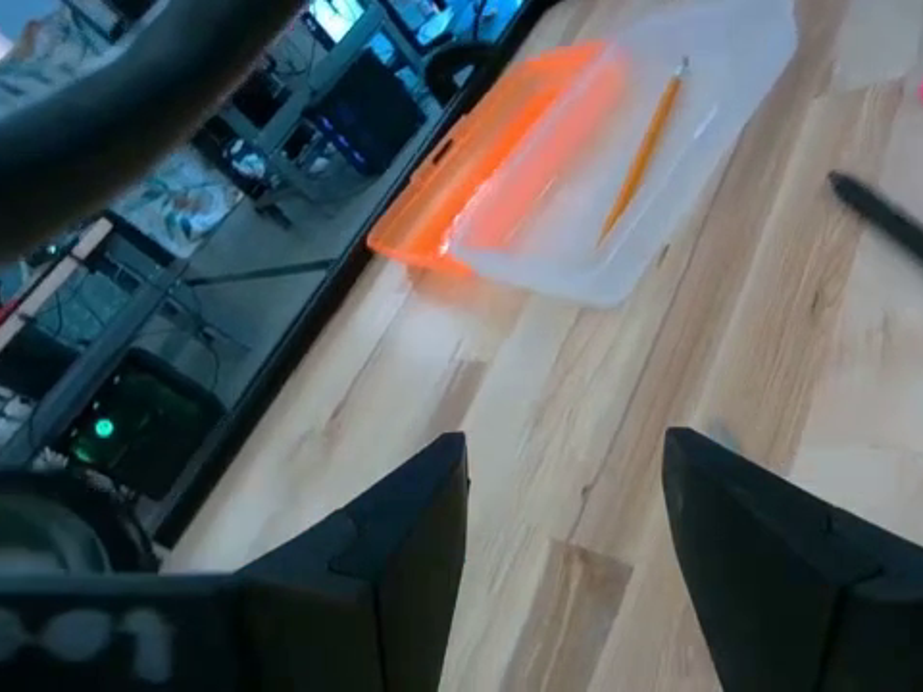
Prompt: If someone blew on the orange pencil at pixel column 666, row 106 from the side facing the middle of the photo, which way would it drift in the image, right or left?
Response: right

Prompt: Would packing the orange pencil at pixel column 666, row 106 away shrink the tally of items right of the gripper in the camera's view?
Response: yes

